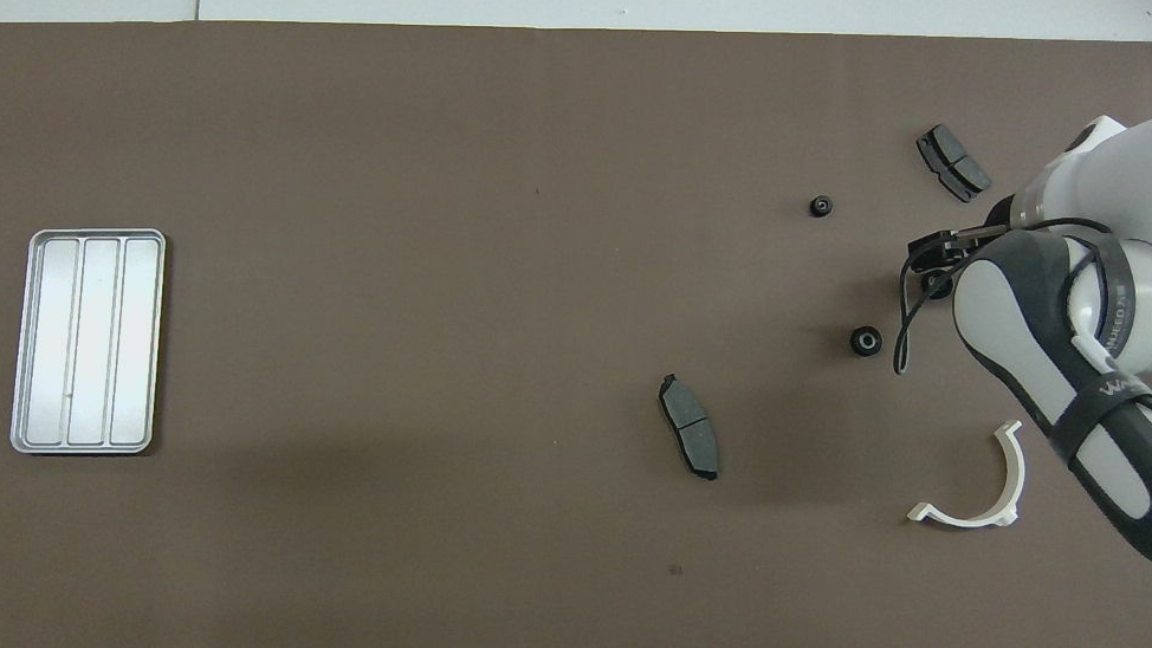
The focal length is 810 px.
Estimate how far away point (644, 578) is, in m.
0.848
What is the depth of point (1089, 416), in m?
0.485
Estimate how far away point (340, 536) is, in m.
0.850
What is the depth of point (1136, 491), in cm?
46.0
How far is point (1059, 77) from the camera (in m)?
0.926
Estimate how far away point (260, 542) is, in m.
0.849
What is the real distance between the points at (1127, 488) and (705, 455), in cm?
42.3
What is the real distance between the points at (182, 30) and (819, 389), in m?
0.821
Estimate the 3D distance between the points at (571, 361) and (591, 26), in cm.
39.0
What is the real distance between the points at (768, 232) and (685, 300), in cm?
12.1
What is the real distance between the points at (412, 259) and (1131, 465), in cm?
65.9
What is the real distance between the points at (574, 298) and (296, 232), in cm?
31.4
